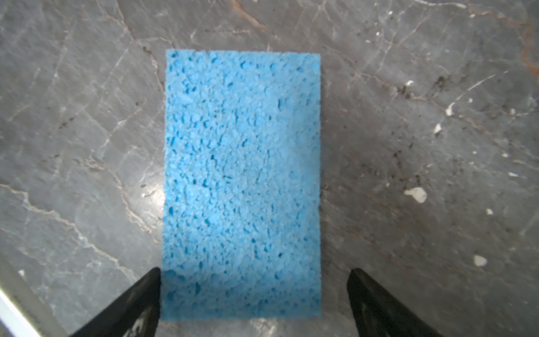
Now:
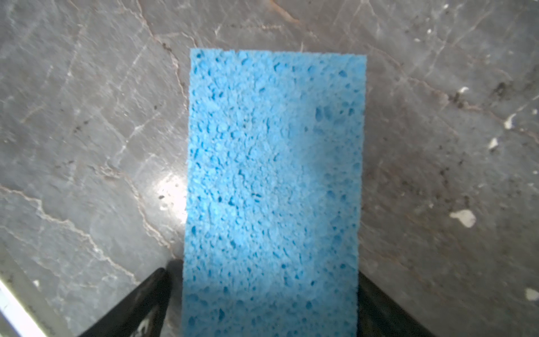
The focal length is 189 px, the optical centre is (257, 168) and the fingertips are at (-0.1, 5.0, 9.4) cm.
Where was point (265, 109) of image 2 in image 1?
[233, 101]
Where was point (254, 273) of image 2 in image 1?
[227, 248]
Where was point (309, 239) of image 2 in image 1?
[275, 215]
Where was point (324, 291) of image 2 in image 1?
[290, 262]
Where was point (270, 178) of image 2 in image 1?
[239, 162]
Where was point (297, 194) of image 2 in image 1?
[264, 175]
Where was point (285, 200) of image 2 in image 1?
[253, 180]
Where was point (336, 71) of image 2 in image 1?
[294, 67]
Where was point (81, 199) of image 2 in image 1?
[66, 190]
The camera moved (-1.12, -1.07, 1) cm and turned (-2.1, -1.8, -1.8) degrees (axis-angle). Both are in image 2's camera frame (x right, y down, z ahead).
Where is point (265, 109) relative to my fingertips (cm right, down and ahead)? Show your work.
In image 1: (233, 101)
Lens distortion: small
With the camera's turn undone = (233, 101) rotated by (2.1, 1.8, 1.8) degrees = (241, 93)
Shift in x = 241 - 265 = -24 px
Pixels from centre = 241 - 257 = -16 px
Depth = (focal length * move right - pixels from centre * move ahead) / shift = (189 * (-1.12) - (-16) * 1) / (-24) = (-211.68 - (-16)) / (-24) = -195.68 / (-24) = 8.2 cm
Right of the camera ~ 0.3 cm
Down from the camera ~ -2.4 cm
Offset = (right, down, depth) - fingertips = (0.3, -2.4, 8.2) - (-0.1, 5.0, 9.4) = (0.4, -7.4, -1.2) cm
Between the fingers? no
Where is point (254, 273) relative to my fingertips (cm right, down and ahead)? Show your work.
In image 1: (227, 248)
Lens distortion: small
With the camera's turn undone = (227, 248) rotated by (2.1, 1.8, 1.8) degrees = (231, 239)
Shift in y = 239 - 273 = -34 px
Pixels from centre = 239 - 168 = 71 px
Depth = (focal length * move down - pixels from centre * move ahead) / shift = (189 * (-1.07) - 71 * 1) / (-34) = (-202.23 - 71) / (-34) = -273.23 / (-34) = 8.0 cm
Right of the camera ~ -0.1 cm
Down from the camera ~ 4.2 cm
Offset = (right, down, depth) - fingertips = (-0.1, 4.2, 8.0) - (-0.1, 5.0, 9.4) = (0.0, -0.8, -1.4) cm
Between the fingers? maybe
